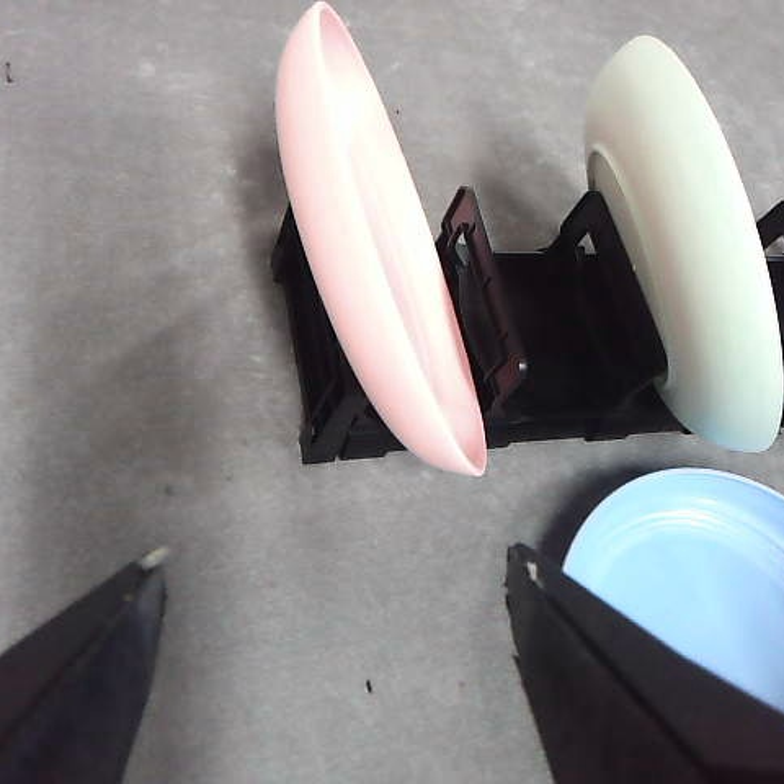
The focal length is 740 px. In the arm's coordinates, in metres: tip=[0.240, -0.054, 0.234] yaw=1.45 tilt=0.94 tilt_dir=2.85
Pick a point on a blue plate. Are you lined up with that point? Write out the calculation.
Blue plate: pixel (717, 574)
Going straight down, the gripper lands at: (221, 739)
Gap right in the image ≈ 0.246 m
Gap up in the image ≈ 0.083 m
Image right, in the arm's axes = (cos(yaw), sin(yaw)) = (cos(1.45), sin(1.45)) = (0.121, 0.993)
Image up, in the arm's axes = (-sin(yaw), cos(yaw)) = (-0.993, 0.121)
Move = gap right · image right + gap up · image up = 0.246 · (0.121, 0.993) + 0.083 · (-0.993, 0.121) = (-0.053, 0.254) m
New position = tip + move = (0.240, -0.054) + (-0.053, 0.254) = (0.187, 0.200) m
Distance to move = √((-0.053)² + 0.254²) = 0.259 m
Lined up (within 0.02 m)? 0.259 ≥ 0.02, so no
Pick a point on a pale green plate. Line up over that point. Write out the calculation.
Pale green plate: pixel (693, 245)
Going straight down, the gripper lands at: (221, 739)
Gap right in the image ≈ 0.142 m
Gap up in the image ≈ 0.147 m
Image right, in the arm's axes = (cos(yaw), sin(yaw)) = (cos(1.45), sin(1.45)) = (0.121, 0.993)
Image up, in the arm's axes = (-sin(yaw), cos(yaw)) = (-0.993, 0.121)
Move = gap right · image right + gap up · image up = 0.142 · (0.121, 0.993) + 0.147 · (-0.993, 0.121) = (-0.129, 0.159) m
New position = tip + move = (0.240, -0.054) + (-0.129, 0.159) = (0.111, 0.105) m
Distance to move = √((-0.129)² + 0.159²) = 0.205 m
Already lined up (within 0.02 m)? 0.205 ≥ 0.02, so no
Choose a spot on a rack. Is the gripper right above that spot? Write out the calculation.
Rack: pixel (554, 325)
Going straight down, the gripper lands at: (221, 739)
Gap right in the image ≈ 0.167 m
Gap up in the image ≈ 0.215 m
Image right, in the arm's axes = (cos(yaw), sin(yaw)) = (cos(1.45), sin(1.45)) = (0.121, 0.993)
Image up, in the arm's axes = (-sin(yaw), cos(yaw)) = (-0.993, 0.121)
Move = gap right · image right + gap up · image up = 0.167 · (0.121, 0.993) + 0.215 · (-0.993, 0.121) = (-0.193, 0.192) m
New position = tip + move = (0.240, -0.054) + (-0.193, 0.192) = (0.047, 0.138) m
Distance to move = √((-0.193)² + 0.192²) = 0.272 m
Lined up (within 0.02 m)? 0.272 ≥ 0.02, so no
